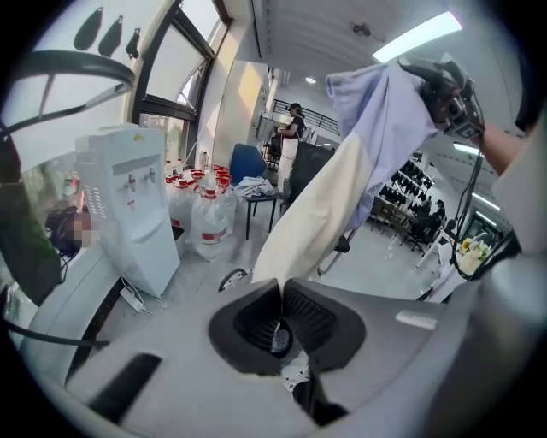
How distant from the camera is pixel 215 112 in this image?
1217mm

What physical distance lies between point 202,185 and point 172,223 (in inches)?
15.64

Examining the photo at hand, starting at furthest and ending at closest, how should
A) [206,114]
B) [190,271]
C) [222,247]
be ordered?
[206,114], [222,247], [190,271]

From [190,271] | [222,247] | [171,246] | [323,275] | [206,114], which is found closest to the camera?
[171,246]

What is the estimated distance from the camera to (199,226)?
76.7cm

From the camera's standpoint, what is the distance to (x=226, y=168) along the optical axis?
5.086 ft

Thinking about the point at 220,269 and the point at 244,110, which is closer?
the point at 220,269

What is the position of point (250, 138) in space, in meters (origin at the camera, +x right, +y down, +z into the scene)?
(-0.356, -1.024, 1.533)

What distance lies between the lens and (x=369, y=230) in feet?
7.673

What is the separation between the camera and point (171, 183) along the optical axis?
77.1cm

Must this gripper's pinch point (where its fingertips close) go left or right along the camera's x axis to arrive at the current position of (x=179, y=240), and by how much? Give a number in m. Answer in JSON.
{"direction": "left", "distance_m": 0.694}

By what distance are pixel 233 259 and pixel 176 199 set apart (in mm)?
626

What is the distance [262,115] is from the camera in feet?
5.704

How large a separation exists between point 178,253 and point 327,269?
1.167 meters

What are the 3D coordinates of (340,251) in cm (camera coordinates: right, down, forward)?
(41.2, 23.8, 78.2)

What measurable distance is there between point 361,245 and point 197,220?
6.770ft

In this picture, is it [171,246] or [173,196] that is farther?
[173,196]

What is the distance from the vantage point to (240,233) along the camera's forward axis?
1.268m

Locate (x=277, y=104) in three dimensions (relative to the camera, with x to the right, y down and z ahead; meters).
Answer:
(-0.029, -5.843, 5.552)

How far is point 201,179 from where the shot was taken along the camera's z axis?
39.48 inches

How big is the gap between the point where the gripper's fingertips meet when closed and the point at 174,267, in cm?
94.7

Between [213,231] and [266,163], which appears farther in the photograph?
[266,163]

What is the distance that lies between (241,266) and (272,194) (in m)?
0.699

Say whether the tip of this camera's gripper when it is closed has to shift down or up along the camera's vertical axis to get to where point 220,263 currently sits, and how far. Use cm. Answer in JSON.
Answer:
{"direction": "down", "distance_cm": 31.4}

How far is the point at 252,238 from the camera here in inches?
49.74

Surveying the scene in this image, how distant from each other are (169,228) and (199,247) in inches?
11.78

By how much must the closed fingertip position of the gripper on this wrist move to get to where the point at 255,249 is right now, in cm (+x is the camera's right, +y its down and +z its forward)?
(-20.8, 25.5, 103.9)
